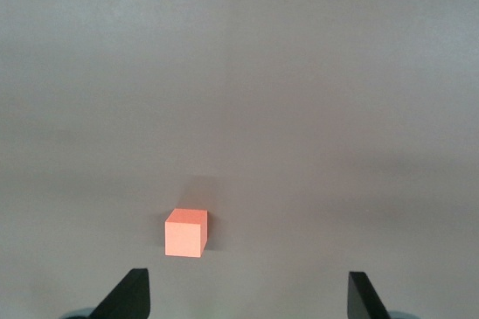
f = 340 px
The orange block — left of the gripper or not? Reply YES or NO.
YES

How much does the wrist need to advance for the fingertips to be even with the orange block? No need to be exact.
39 cm

